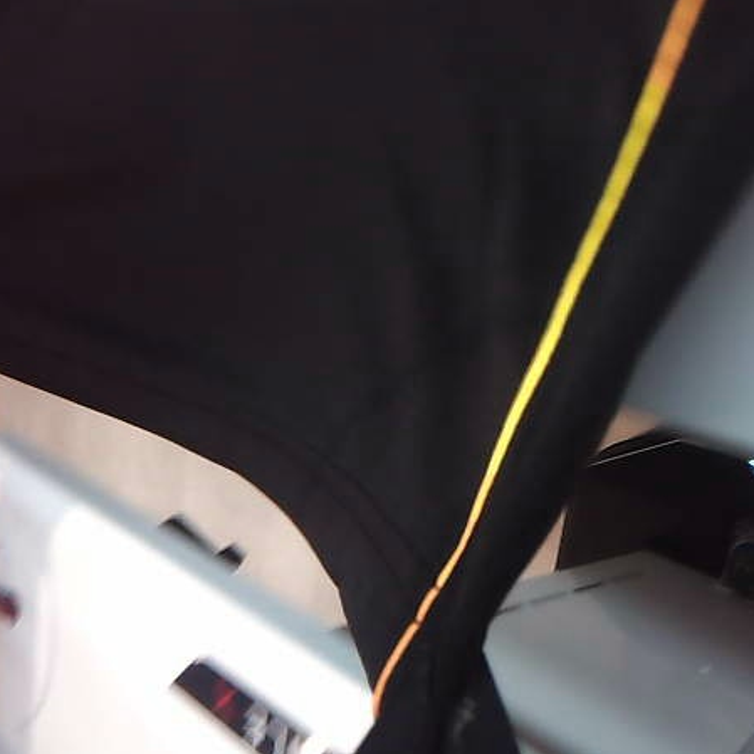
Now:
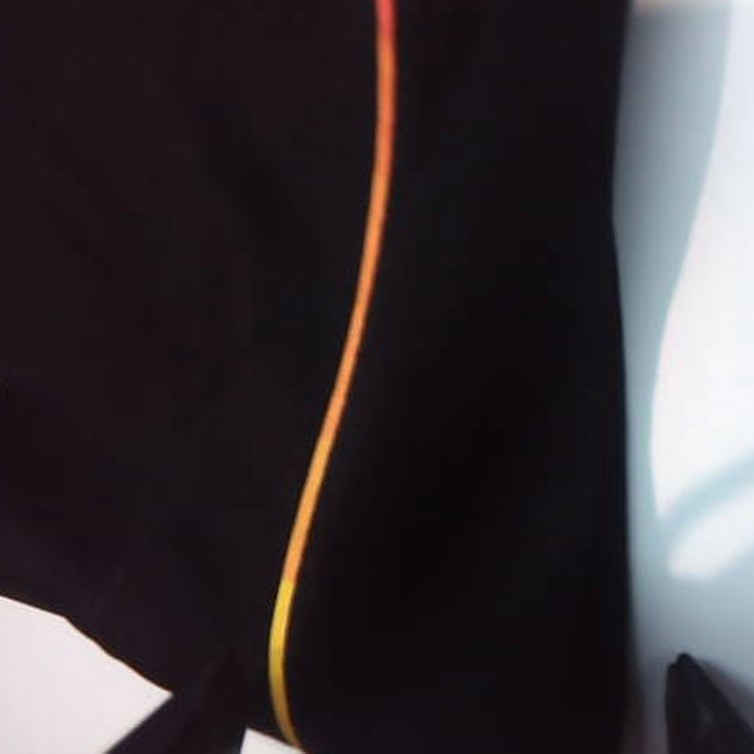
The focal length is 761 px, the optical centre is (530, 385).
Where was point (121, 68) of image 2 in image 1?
out of view
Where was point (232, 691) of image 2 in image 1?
on the gripper
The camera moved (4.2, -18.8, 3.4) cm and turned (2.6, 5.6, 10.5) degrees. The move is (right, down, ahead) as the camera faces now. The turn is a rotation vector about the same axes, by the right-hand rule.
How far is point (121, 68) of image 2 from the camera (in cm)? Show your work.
Match in image 1: out of view, so can't triangulate
Depth by eye ≈ 15.5 cm
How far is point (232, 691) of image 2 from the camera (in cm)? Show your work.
Match in image 1: it moves with the camera, so can't triangulate
Depth by eye ≈ 9.5 cm
